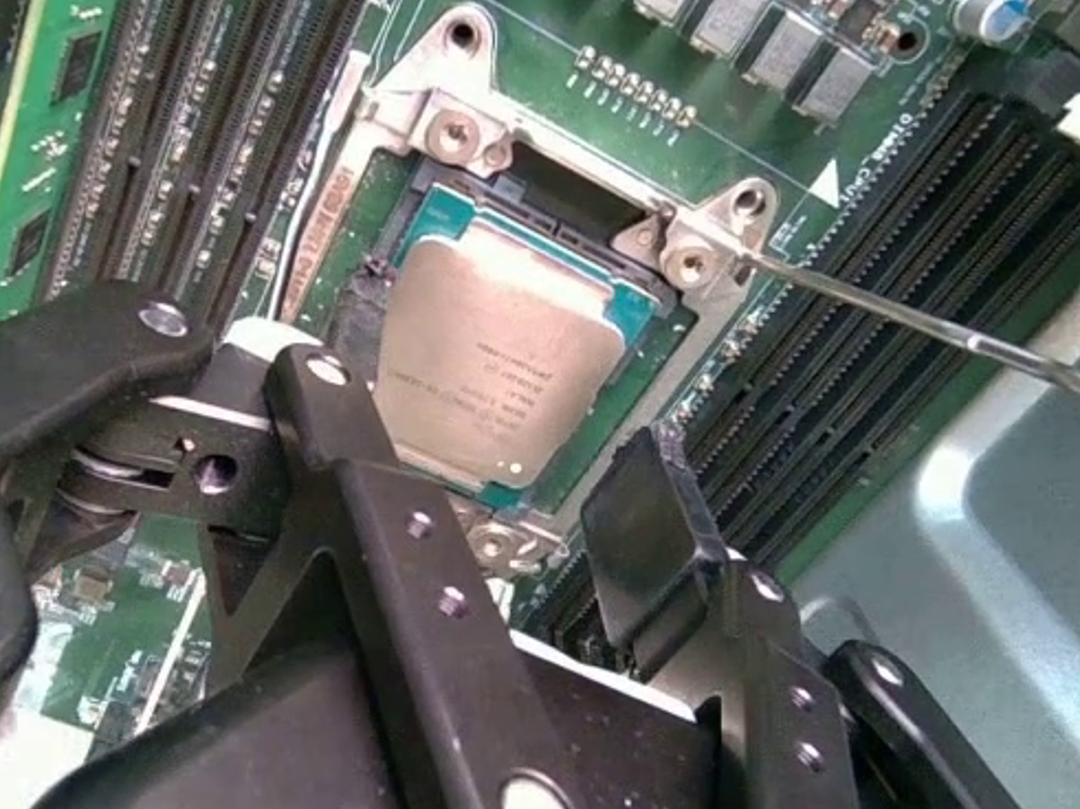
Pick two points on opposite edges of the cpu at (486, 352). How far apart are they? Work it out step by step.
True size ≈ 4.2 cm
Opposite edges: (390, 302), (591, 407)
Size in the image = sqrt((591 - 390)^2 + (407 - 302)^2) = 227 px
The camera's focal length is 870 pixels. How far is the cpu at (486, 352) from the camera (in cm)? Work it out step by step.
Distance from the camera = focal length * true size / size in the image = 870 * 4.2 / 227 = 16.1 cm
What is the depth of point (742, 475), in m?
0.18
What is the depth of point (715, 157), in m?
0.14
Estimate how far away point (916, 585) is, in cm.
16.6
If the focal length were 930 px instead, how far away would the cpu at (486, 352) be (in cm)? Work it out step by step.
Distance from the camera = focal length * true size / size in the image = 930 * 4.2 / 227 = 17.2 cm
